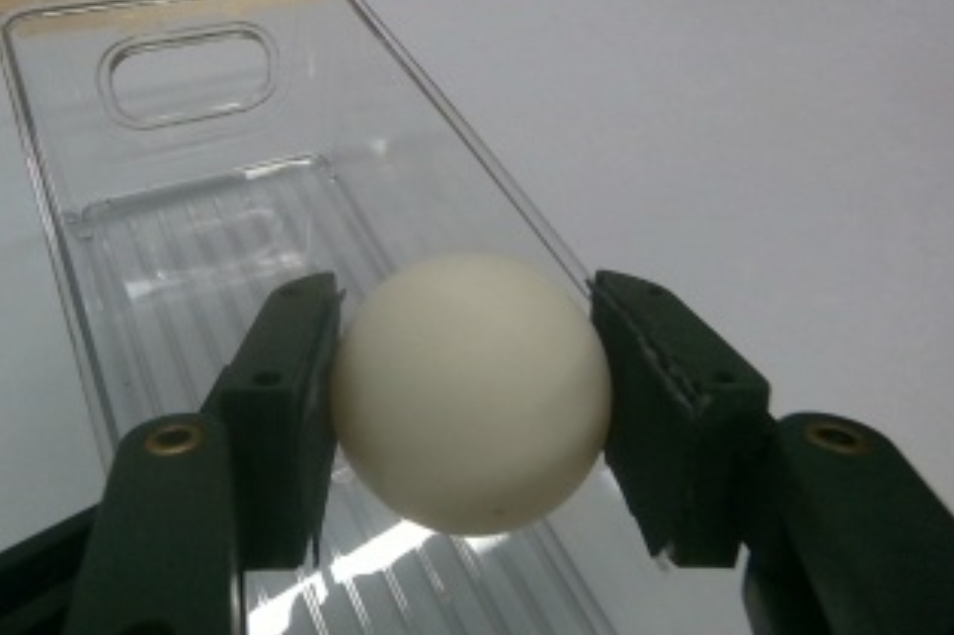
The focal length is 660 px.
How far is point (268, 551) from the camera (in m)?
0.075
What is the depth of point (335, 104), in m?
0.255
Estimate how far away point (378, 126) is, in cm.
27.9
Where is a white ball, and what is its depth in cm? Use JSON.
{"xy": [469, 399], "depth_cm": 7.1}
